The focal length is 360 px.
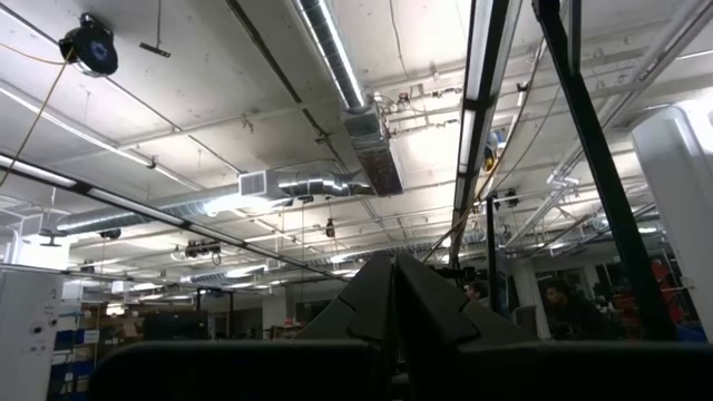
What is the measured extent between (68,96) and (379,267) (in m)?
3.259

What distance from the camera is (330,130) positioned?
10.589 feet

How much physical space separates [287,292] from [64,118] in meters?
3.237

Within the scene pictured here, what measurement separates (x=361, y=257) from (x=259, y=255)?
1465mm

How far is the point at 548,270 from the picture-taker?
4.706m

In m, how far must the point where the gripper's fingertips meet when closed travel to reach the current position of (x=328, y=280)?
5.092

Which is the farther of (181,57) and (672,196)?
(672,196)

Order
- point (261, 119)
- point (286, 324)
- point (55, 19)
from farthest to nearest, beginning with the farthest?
point (286, 324) > point (261, 119) > point (55, 19)

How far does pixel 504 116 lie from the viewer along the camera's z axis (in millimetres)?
3187

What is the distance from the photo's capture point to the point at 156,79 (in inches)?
97.26

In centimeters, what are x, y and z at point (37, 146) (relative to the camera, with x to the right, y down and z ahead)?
(-263.4, -47.2, 291.5)

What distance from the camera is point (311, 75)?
259.8 cm

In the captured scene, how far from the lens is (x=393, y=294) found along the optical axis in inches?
3.44

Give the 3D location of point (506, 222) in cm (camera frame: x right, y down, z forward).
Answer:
(200.2, 24.6, 491.5)

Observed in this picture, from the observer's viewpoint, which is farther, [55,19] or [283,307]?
[283,307]

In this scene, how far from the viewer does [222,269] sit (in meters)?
5.155

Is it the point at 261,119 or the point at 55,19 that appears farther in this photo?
the point at 261,119

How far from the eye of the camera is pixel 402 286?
8.9 centimetres

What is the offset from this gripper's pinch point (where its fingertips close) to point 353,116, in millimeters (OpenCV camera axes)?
(-53, -652, 2495)

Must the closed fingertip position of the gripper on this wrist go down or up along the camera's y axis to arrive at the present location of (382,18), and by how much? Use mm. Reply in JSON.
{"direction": "up", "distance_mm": 1151}

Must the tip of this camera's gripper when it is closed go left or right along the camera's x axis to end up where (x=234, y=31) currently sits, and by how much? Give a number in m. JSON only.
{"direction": "left", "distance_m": 0.778}

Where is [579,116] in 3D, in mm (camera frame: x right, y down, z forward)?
(456, -182, 741)

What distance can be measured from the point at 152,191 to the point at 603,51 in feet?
13.826

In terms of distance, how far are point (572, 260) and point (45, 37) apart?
5.590 m

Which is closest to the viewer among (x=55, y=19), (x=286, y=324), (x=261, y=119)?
(x=55, y=19)

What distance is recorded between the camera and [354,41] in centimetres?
233.1

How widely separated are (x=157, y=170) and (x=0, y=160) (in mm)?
1280
